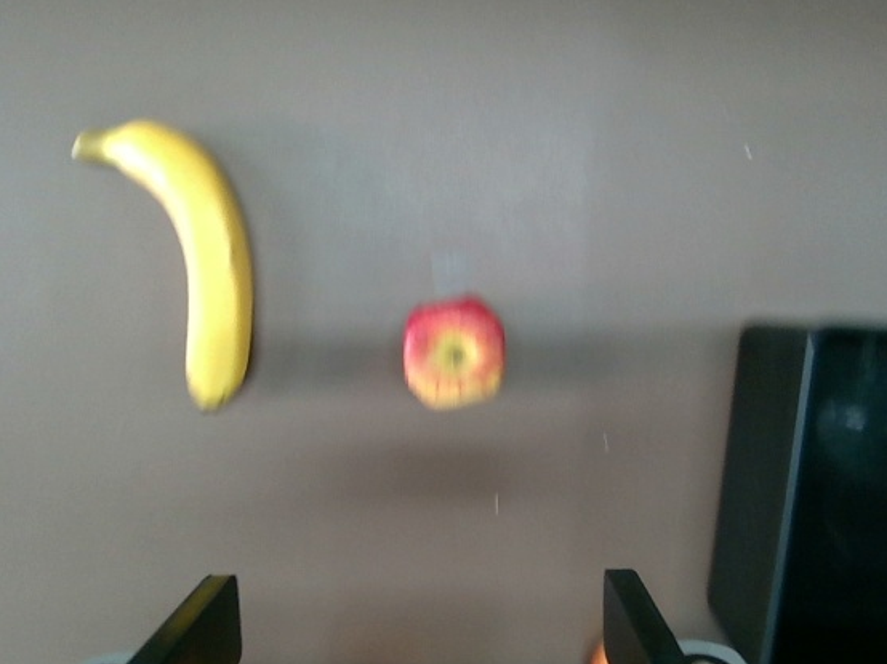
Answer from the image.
**Please report the up or down distance, in the wrist camera image, between the gripper's pointing line and the apple at pixel (453, 338). (in centimetres) Format: JSON Positive means down.**
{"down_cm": -5.3}

**Which direction, left or right, aligns the end effector with the banana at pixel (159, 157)? Format: JSON**
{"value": "left"}

**Is the apple at pixel (453, 338) left or right of the gripper, and by how much? (in centimetres) Format: JSON Count right as positive.**
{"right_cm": 0.4}

**How far must you still advance to be level with the apple at pixel (453, 338)? (in centimetres) Format: JSON**
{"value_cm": 20.5}

**Quick check: fingertips to the banana, along the approach axis, how far? (in centimetres) Format: JSON**
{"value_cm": 22.4}

